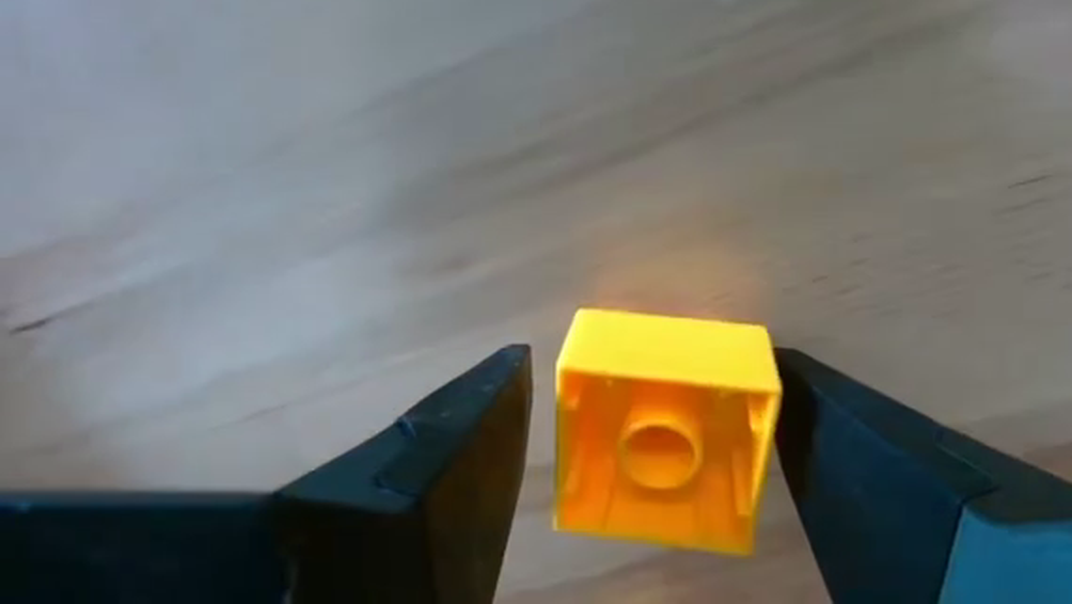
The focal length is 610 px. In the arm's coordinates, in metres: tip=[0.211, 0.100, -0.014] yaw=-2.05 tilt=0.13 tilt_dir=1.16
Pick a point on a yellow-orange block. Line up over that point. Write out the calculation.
Yellow-orange block: pixel (666, 379)
Going straight down, the gripper lands at: (662, 377)
Error right in the picture ≈ 0.001 m
Error up in the picture ≈ 0.011 m
Picture right, in the arm's axes = (cos(yaw), sin(yaw)) = (cos(-2.05), sin(-2.05)) = (-0.461, -0.887)
Picture up, in the arm's axes = (-sin(yaw), cos(yaw)) = (0.887, -0.461)
Move = error right × picture right + error up × picture up = 0.001 × (-0.461, -0.887) + 0.011 × (0.887, -0.461) = (0.009, -0.006) m
Target = tip + move = (0.211, 0.100) + (0.009, -0.006) = (0.220, 0.094) m
Length of the move = √(0.009² + (-0.006)²) = 0.011 m
Lined up to begin with (within 0.02 m)? 0.011 < 0.02, so yes
